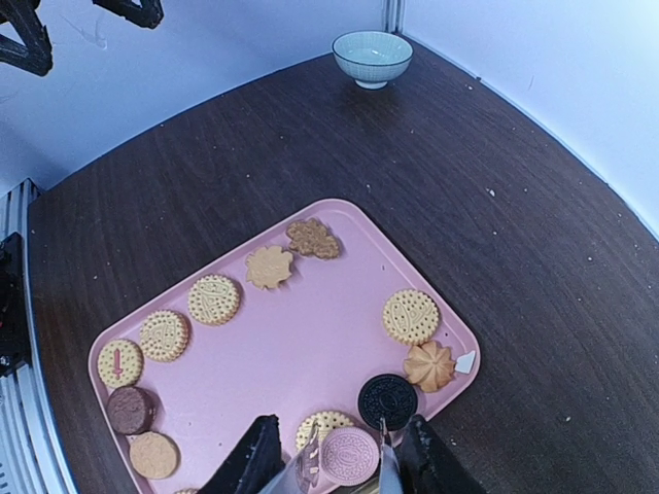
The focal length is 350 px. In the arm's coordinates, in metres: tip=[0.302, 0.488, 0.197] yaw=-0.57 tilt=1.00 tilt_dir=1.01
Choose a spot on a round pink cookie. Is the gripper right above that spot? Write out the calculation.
Round pink cookie: pixel (348, 452)
Going straight down, the gripper lands at: (344, 442)
Error right in the image ≈ 0.003 m
Error up in the image ≈ -0.008 m
Image right, in the arm's axes = (cos(yaw), sin(yaw)) = (cos(-0.57), sin(-0.57)) = (0.842, -0.540)
Image up, in the arm's axes = (-sin(yaw), cos(yaw)) = (0.540, 0.842)
Move = error right × image right + error up × image up = 0.003 × (0.842, -0.540) + (-0.008) × (0.540, 0.842) = (-0.002, -0.008) m
Target = tip + move = (0.302, 0.488) + (-0.002, -0.008) = (0.300, 0.480) m
Distance to move = √((-0.002)² + (-0.008)²) = 0.008 m
Lined up (within 0.02 m)? 0.008 < 0.02, so yes
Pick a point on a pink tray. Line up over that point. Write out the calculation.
Pink tray: pixel (303, 344)
Going straight down, the gripper lands at: (344, 442)
Error right in the image ≈ -0.033 m
Error up in the image ≈ 0.082 m
Image right, in the arm's axes = (cos(yaw), sin(yaw)) = (cos(-0.57), sin(-0.57)) = (0.842, -0.540)
Image up, in the arm's axes = (-sin(yaw), cos(yaw)) = (0.540, 0.842)
Move = error right × image right + error up × image up = -0.033 × (0.842, -0.540) + 0.082 × (0.540, 0.842) = (0.016, 0.087) m
Target = tip + move = (0.302, 0.488) + (0.016, 0.087) = (0.318, 0.575) m
Distance to move = √(0.016² + 0.087²) = 0.088 m
Lined up already (within 0.02 m)? 0.088 ≥ 0.02, so no
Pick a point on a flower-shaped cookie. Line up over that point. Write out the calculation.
Flower-shaped cookie: pixel (310, 237)
Going straight down, the gripper lands at: (344, 442)
Error right in the image ≈ -0.027 m
Error up in the image ≈ 0.180 m
Image right, in the arm's axes = (cos(yaw), sin(yaw)) = (cos(-0.57), sin(-0.57)) = (0.842, -0.540)
Image up, in the arm's axes = (-sin(yaw), cos(yaw)) = (0.540, 0.842)
Move = error right × image right + error up × image up = -0.027 × (0.842, -0.540) + 0.180 × (0.540, 0.842) = (0.074, 0.166) m
Target = tip + move = (0.302, 0.488) + (0.074, 0.166) = (0.376, 0.654) m
Distance to move = √(0.074² + 0.166²) = 0.182 m
Lined up already (within 0.02 m)? 0.182 ≥ 0.02, so no
